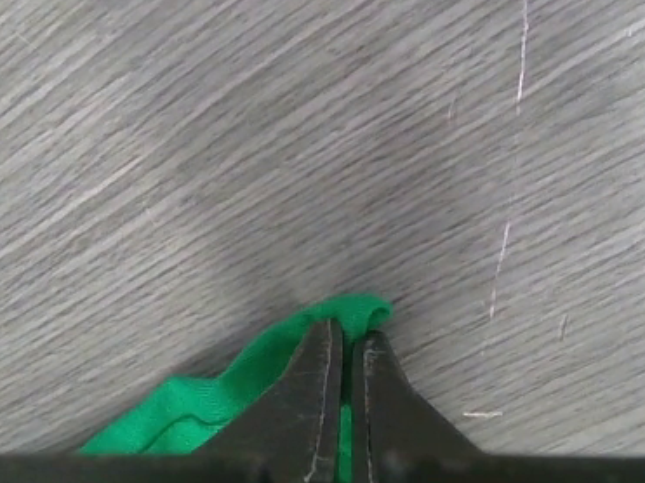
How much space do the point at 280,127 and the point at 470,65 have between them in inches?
1.63

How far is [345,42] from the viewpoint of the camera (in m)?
0.140

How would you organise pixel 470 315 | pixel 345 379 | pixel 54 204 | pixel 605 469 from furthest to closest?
pixel 54 204, pixel 470 315, pixel 345 379, pixel 605 469

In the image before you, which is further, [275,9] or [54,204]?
[54,204]

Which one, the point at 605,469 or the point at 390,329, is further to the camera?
the point at 390,329

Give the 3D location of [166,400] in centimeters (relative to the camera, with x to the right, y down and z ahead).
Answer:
(-3.7, 3.8, 16.3)

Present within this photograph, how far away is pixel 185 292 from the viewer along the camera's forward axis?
0.524 ft

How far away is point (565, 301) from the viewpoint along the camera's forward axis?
138mm

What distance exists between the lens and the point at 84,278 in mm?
166

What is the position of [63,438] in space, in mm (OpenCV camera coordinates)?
(-67, 51, 177)

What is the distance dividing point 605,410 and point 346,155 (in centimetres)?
7.7

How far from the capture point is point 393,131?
0.141m

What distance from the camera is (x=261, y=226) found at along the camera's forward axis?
0.498ft

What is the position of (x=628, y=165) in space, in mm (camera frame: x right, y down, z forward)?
(60, -15, 130)

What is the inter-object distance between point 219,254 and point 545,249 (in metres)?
0.071

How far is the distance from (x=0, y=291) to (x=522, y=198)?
12.8cm

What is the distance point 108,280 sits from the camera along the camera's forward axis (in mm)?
164

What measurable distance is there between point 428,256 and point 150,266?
0.065 m

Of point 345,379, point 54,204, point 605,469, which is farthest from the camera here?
point 54,204

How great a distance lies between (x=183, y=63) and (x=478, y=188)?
0.069 meters

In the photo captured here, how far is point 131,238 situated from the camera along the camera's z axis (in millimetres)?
161

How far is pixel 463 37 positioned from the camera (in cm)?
13.4
